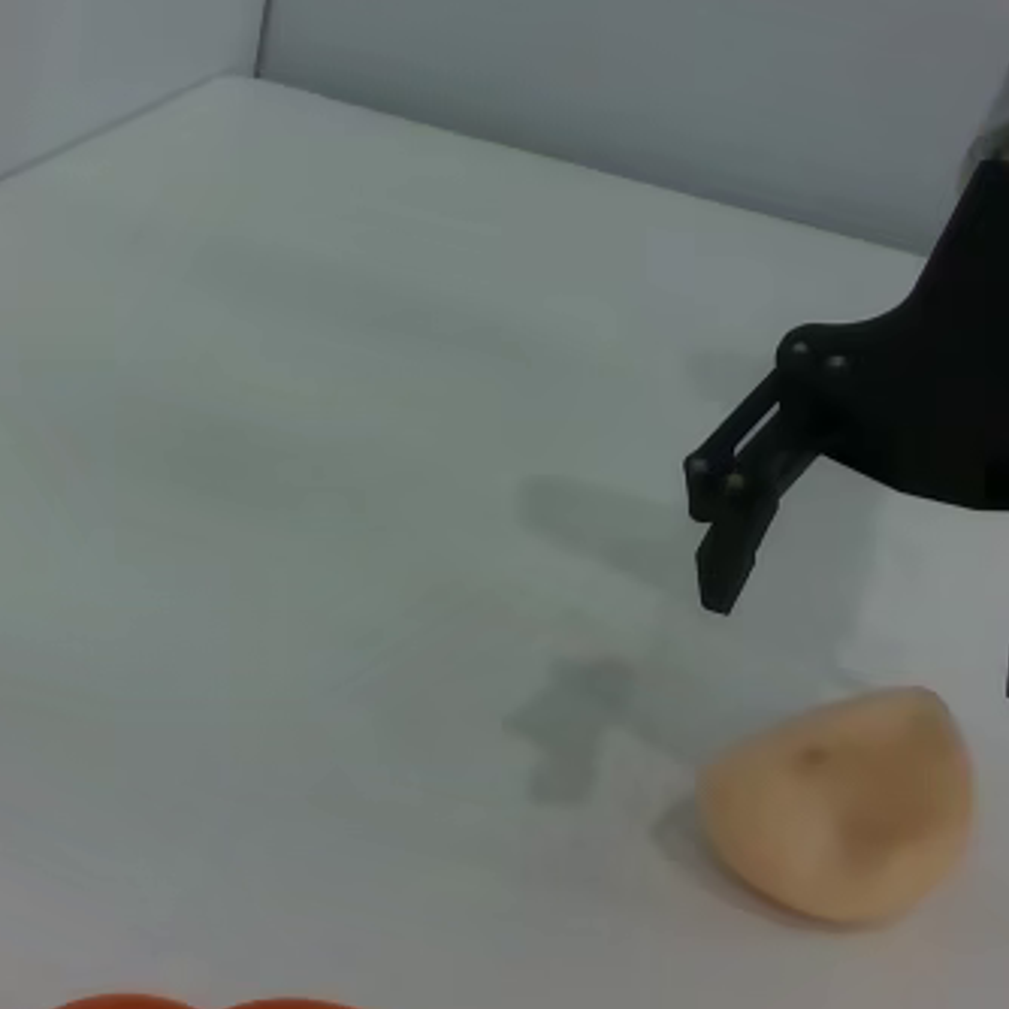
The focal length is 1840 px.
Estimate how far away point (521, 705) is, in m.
0.503
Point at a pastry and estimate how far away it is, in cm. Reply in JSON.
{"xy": [838, 805], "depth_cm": 43.5}
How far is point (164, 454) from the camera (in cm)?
59.3
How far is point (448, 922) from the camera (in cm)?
42.1
